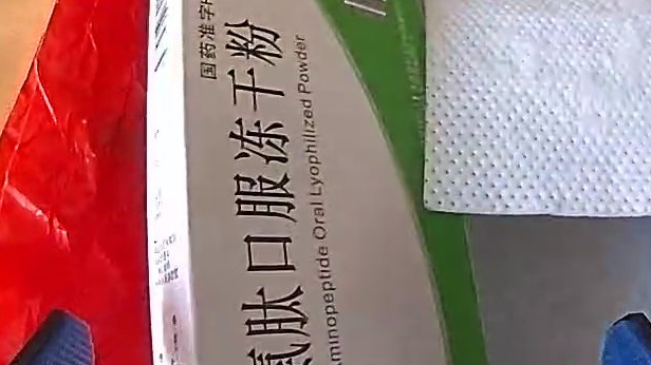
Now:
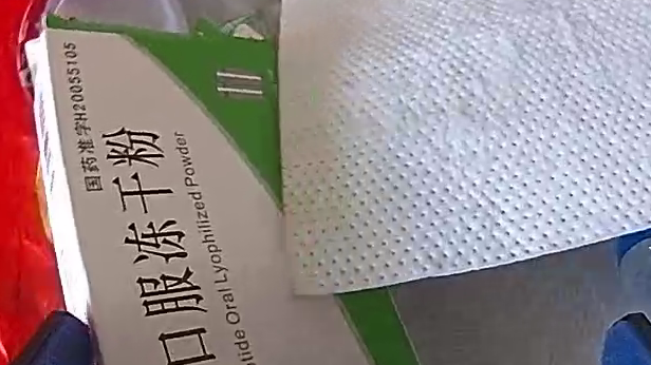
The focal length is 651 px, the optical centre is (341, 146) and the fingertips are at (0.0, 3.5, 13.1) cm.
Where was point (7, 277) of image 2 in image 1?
[110, 115]
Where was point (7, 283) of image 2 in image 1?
[109, 120]
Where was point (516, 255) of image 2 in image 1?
[623, 211]
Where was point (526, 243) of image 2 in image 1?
[633, 202]
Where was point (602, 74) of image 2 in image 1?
out of view
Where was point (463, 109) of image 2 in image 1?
[593, 75]
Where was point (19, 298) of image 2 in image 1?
[119, 138]
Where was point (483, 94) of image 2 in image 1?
[611, 67]
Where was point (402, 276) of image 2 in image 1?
[525, 208]
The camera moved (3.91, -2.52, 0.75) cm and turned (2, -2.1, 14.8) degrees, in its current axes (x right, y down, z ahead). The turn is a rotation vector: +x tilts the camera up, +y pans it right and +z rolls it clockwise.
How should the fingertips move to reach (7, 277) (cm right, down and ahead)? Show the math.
In image 1: (110, 115)
Lens distortion: too large to triangulate
Depth by eye ≈ 15.5 cm
Right of the camera ≈ -8.9 cm
Down from the camera ≈ 3.5 cm
From the fingertips = (right, down, depth) − fingertips = (-8.9, 3.5, 15.5) − (0.0, 3.5, 13.1) = (-8.9, 0.0, 2.4) cm
Would closing now pinch that exact spot? no
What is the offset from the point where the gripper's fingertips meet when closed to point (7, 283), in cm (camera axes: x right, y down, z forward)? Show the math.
In image 1: (109, 120)
Lens distortion: too large to triangulate
Depth by eye ≈ 15.5 cm
Right of the camera ≈ -8.9 cm
Down from the camera ≈ 3.7 cm
From the fingertips = (right, down, depth) − fingertips = (-8.9, 3.7, 15.5) − (0.0, 3.5, 13.1) = (-8.9, 0.2, 2.4) cm
Would closing now pinch that exact spot? no
